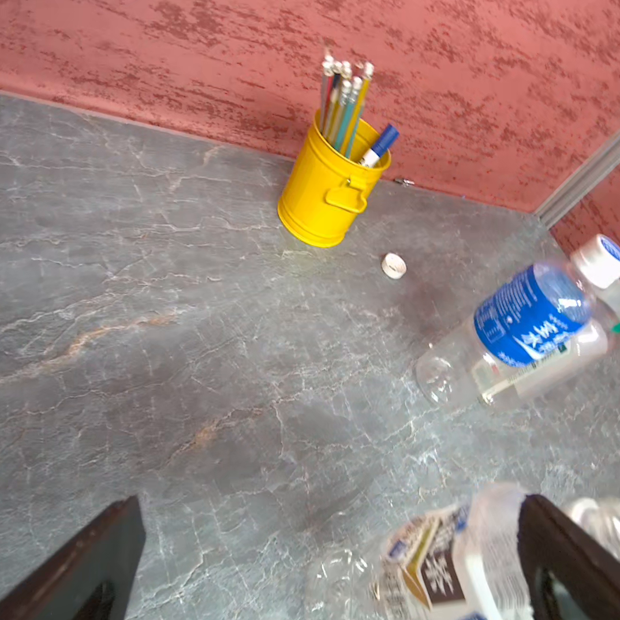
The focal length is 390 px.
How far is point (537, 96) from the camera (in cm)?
62.2
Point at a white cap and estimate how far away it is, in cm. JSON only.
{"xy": [598, 259], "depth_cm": 28.2}
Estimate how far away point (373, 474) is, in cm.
33.5
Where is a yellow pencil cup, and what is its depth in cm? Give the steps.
Position in the image: (329, 187)
Endpoints: (294, 165), (368, 196)
Size in pixels = sqrt((368 - 294)^2 + (196 - 165)^2) = 80 px
Physical size ≈ 8.7 cm
Depth = focal length * physical size / size in pixels = 390 * 8.7 / 80 = 42.4 cm
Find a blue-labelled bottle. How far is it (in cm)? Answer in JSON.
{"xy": [541, 307], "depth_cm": 30.3}
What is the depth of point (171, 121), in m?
0.50
